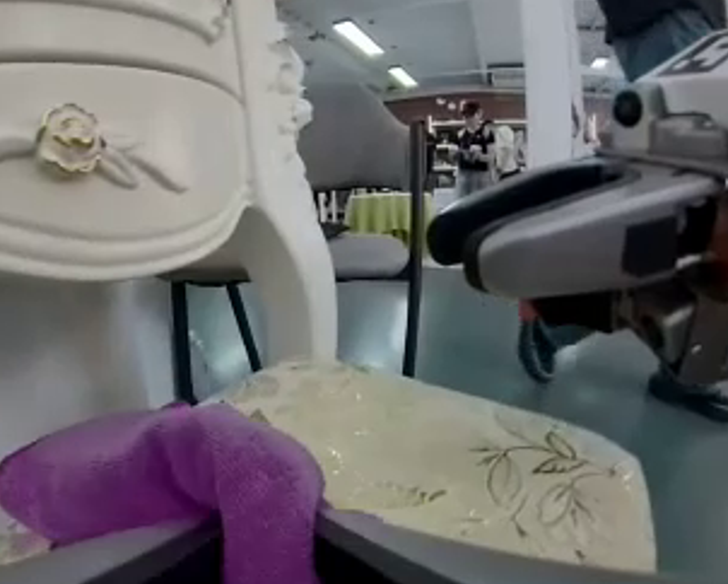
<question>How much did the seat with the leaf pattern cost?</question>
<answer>The photo can't tell me what the patterned seat cost.</answer>
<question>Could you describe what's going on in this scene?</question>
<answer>A purple cloth lies on a cream surface with a leaf pattern, next to ornate white furniture with a flower-shaped knob. A grey mechanical gripper reaches in from the right, and a grey chair stands behind the furniture. Further back, people are standing in a large room with ceiling lights and a table draped in green.</answer>
<question>Tell me the distance from the viewpoint to point <160, 66>. Answer in centimeters.</question>
<answer>14.4</answer>
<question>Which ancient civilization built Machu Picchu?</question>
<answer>The Inca</answer>
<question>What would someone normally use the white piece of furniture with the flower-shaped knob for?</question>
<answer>Furniture with a drawer like that is normally used for storing small belongings.</answer>
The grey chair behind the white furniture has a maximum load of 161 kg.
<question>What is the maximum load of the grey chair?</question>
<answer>The grey chair's maximum load is 161 kg.</answer>
